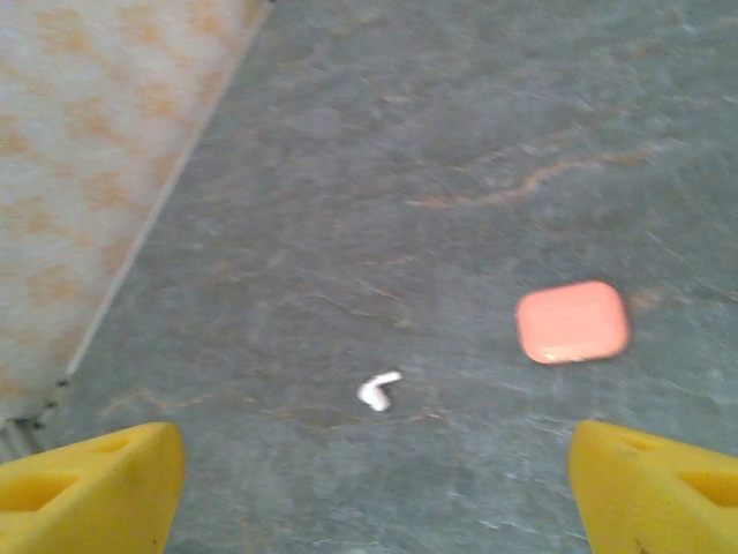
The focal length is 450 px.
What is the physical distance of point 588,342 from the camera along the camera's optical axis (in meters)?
0.255

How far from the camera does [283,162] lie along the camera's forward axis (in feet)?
1.583

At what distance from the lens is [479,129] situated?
368 mm

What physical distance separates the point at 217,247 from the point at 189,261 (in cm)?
4.3

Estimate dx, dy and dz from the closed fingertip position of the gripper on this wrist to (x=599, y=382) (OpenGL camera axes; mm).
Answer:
(132, -29, -169)

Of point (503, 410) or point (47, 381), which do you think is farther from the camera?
point (47, 381)

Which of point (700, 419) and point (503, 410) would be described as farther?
point (503, 410)

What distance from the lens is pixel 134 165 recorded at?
62.7 cm

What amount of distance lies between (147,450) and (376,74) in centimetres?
44.4

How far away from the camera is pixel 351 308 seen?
14.57 inches

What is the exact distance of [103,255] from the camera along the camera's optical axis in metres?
0.628

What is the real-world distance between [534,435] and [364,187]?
0.811 ft

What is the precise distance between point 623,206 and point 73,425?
0.593 meters

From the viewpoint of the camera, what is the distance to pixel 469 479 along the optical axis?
0.918 feet

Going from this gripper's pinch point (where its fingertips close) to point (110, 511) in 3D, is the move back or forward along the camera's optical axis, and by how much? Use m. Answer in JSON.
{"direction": "back", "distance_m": 0.024}

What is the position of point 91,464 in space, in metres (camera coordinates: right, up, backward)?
(-0.045, -0.031, -0.072)

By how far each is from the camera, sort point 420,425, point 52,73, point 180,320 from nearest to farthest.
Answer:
point 420,425
point 180,320
point 52,73

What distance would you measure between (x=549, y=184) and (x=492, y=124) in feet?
0.253

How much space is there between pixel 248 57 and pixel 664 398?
60.0 centimetres

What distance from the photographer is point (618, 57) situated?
328mm

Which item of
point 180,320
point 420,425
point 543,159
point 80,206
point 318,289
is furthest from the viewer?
point 80,206

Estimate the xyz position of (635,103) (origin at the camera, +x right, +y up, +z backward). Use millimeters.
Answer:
(182, 118, -309)

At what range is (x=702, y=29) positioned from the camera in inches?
11.96

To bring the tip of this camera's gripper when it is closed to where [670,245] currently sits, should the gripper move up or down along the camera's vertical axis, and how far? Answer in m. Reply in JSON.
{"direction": "up", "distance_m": 0.052}

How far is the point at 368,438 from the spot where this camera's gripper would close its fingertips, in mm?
244

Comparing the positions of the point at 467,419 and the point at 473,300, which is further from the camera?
the point at 473,300

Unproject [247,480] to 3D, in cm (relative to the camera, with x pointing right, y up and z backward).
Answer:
(-10.2, -16.8, -36.3)
